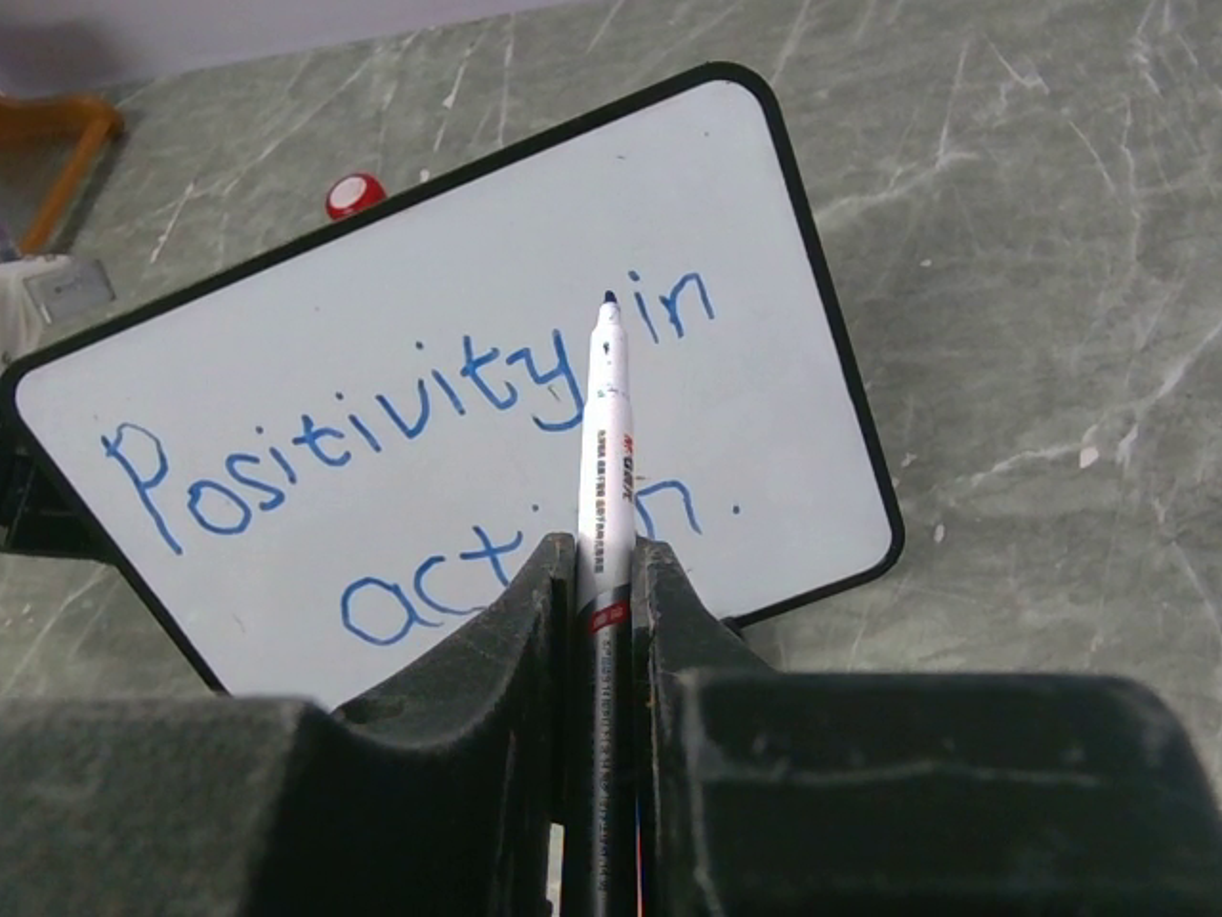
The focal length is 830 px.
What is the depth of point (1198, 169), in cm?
42.3
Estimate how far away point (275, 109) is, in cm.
67.3
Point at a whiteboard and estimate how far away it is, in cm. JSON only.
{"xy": [300, 430], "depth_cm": 30.8}
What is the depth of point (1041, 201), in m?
0.439
